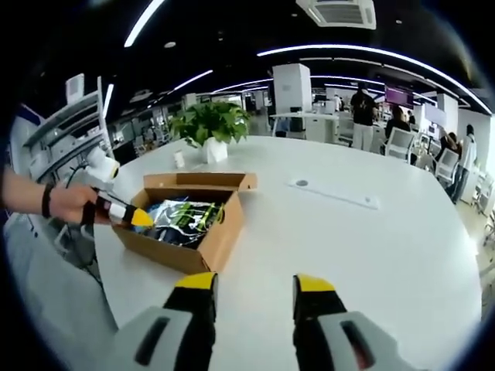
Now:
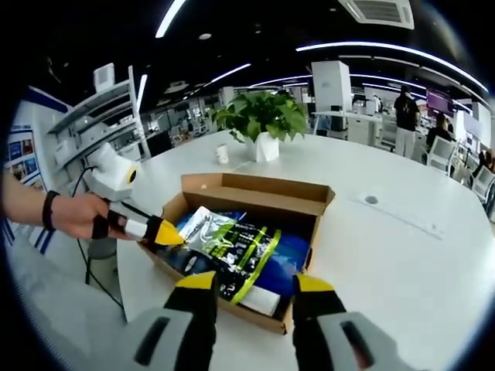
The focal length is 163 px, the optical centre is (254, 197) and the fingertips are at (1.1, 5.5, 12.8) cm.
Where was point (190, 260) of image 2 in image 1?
[161, 233]
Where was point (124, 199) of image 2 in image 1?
[108, 191]
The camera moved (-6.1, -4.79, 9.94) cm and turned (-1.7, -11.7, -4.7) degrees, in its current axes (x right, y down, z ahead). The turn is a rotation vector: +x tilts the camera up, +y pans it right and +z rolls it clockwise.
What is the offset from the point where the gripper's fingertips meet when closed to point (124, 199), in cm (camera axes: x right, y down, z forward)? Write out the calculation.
Same point in image 1: (108, 191)
Lens distortion: too large to triangulate
Depth ≈ 21.0 cm
Right of the camera ≈ -21.7 cm
Down from the camera ≈ 0.3 cm
From the fingertips = (right, down, depth) − fingertips = (-21.7, 0.3, 21.0) − (1.1, 5.5, 12.8) = (-22.8, -5.2, 8.2) cm
Would the fingertips close on that exact spot? no
